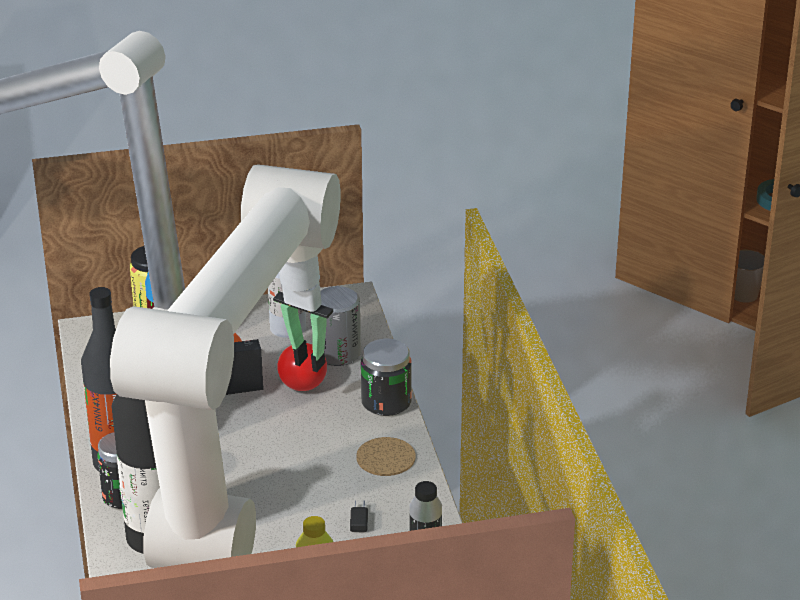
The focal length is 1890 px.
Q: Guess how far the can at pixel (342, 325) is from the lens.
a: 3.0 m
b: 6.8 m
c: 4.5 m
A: a
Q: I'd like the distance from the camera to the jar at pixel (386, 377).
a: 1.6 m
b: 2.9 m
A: b
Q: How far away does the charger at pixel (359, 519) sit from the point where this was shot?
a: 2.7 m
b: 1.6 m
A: a
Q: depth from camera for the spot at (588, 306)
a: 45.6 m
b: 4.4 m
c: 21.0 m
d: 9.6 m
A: b
